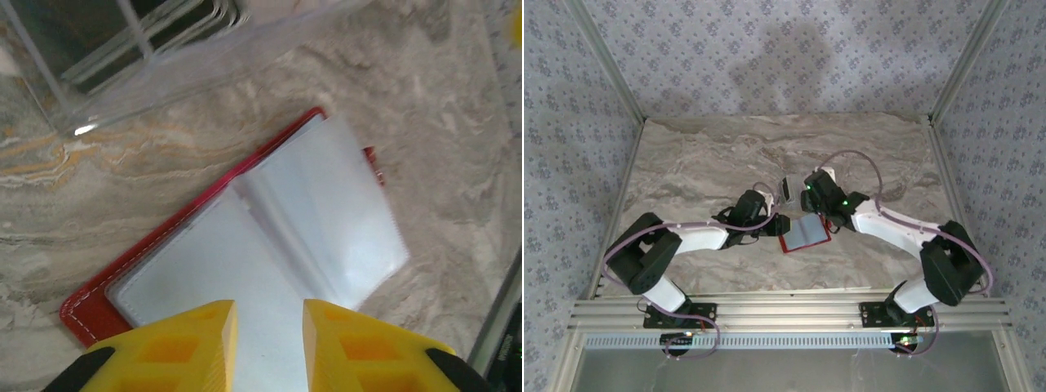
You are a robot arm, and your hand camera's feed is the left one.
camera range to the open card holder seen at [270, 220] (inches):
5.7
